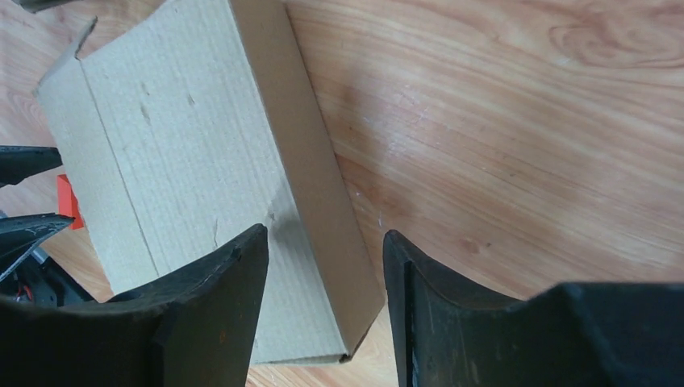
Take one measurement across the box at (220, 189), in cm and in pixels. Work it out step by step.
Actual size ≈ 14.6 cm
Endpoints: (90, 234), (332, 152)
Size in pixels = sqrt((332 - 90)^2 + (234 - 152)^2) = 256 px
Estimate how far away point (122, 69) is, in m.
0.165
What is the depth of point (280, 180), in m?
0.148
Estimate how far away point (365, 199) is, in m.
0.191
